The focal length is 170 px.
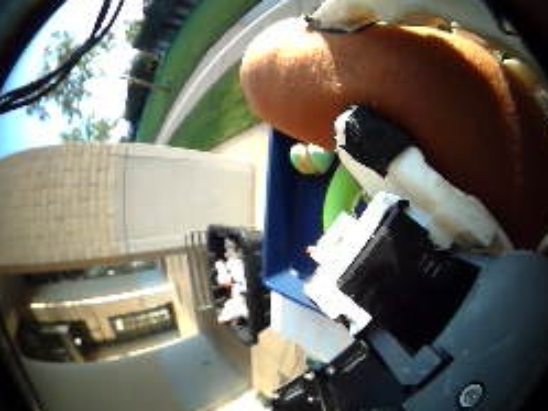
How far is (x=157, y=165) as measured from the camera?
1108 millimetres

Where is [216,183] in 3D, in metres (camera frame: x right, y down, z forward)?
(-0.516, -0.204, 1.472)

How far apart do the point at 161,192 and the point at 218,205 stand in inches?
20.01

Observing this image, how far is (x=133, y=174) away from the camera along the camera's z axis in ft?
3.189

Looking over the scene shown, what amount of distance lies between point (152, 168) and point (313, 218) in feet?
4.134

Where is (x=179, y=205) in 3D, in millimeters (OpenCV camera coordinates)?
(-751, -10, 1226)

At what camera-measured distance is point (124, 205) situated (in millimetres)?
922

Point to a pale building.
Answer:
[113, 225]

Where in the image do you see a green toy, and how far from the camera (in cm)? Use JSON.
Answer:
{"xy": [313, 159], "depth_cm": 31.6}

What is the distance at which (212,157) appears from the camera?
4.742 feet

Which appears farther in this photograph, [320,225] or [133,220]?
[133,220]

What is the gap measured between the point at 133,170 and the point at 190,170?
458mm

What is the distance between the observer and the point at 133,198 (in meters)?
0.971

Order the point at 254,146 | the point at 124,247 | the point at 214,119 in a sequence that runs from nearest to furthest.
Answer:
the point at 124,247 < the point at 254,146 < the point at 214,119

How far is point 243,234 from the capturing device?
60.5 cm

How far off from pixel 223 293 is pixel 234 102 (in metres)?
2.390

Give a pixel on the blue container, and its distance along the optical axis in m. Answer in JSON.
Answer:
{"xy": [289, 220], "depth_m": 0.417}

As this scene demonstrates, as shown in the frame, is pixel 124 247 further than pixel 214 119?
No

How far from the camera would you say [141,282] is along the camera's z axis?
13.994ft

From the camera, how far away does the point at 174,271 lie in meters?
4.229
